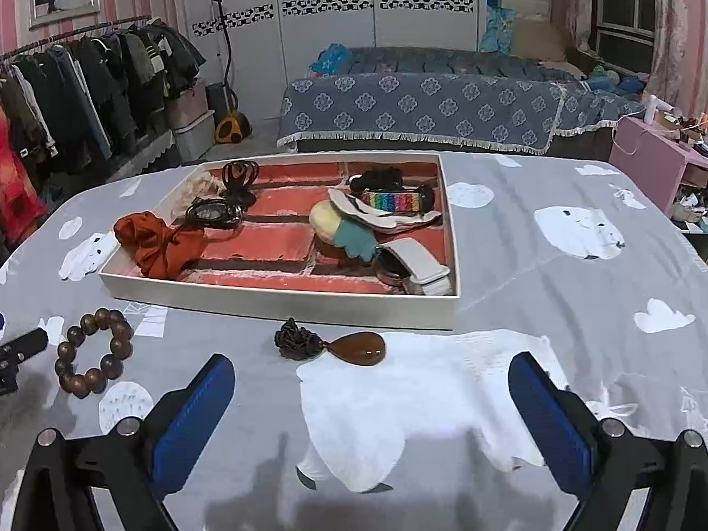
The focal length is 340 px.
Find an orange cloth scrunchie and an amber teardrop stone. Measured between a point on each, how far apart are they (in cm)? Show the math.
Orange cloth scrunchie: at (161, 249), depth: about 27.6 cm
Amber teardrop stone: at (361, 348), depth: about 21.9 cm
Difference in the image plane: about 20.3 cm
Depth difference = 27.6 - 21.9 = 5.7 cm
Total distance = sqrt(difference in the image plane^2 + depth difference^2) = sqrt(20.3^2 + 5.7^2) = 21.1 cm
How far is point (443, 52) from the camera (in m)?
2.611
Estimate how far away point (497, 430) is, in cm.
16.7
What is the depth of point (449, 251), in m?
0.267
